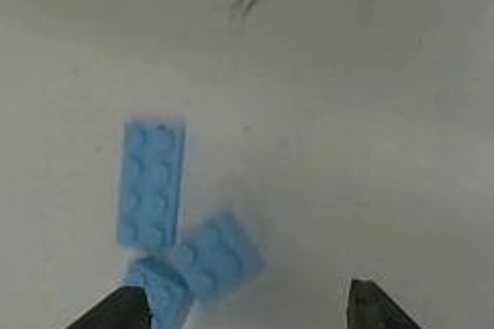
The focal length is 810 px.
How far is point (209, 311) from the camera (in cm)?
20.1
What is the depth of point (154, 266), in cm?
20.0
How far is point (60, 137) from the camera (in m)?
0.21
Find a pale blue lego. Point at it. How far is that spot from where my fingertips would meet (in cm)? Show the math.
Where the fingertips would meet: at (247, 302), depth ≈ 14.9 cm
Pale blue lego: at (156, 142), depth ≈ 19.9 cm
Forward = object depth − fingertip depth = 19.9 − 14.9 = 5.0 cm
Right of the fingertips ≈ -2.4 cm
Down from the fingertips ≈ -3.3 cm
Straight-line distance = √(forward² + right² + down²) = √(5.0² + (-2.4)² + (-3.3)²) = 6.5 cm
